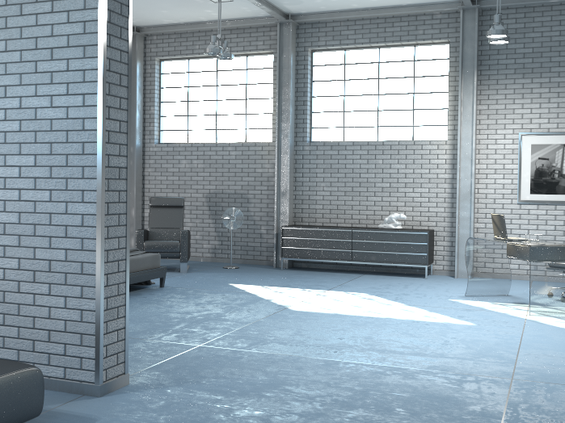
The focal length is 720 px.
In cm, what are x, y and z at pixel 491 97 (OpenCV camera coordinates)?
(303, -166, 1044)

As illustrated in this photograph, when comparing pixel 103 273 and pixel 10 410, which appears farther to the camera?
pixel 103 273

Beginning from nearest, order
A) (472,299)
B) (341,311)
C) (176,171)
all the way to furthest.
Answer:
(341,311) < (472,299) < (176,171)

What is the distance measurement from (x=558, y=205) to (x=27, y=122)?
313 inches

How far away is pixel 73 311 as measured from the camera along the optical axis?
430cm

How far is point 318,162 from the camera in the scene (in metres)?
11.4

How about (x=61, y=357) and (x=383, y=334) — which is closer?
(x=61, y=357)

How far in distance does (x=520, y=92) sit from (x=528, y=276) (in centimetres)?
263

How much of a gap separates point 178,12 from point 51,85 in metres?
7.26

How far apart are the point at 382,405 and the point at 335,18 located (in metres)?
7.94

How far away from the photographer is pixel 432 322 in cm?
690

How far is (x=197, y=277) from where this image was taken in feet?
32.8

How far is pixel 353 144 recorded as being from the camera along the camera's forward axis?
1118cm

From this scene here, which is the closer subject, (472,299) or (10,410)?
(10,410)

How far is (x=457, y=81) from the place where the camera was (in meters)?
10.6

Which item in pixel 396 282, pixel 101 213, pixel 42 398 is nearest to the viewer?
pixel 42 398

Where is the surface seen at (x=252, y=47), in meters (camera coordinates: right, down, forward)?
(-0.49, -2.70, 11.73)

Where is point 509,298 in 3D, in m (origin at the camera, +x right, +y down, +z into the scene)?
(2.69, 1.03, 8.56)

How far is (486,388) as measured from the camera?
462 centimetres

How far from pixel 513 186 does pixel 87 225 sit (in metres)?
7.59

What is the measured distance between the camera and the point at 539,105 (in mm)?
10214

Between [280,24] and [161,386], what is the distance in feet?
26.1

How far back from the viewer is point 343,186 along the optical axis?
11250 mm
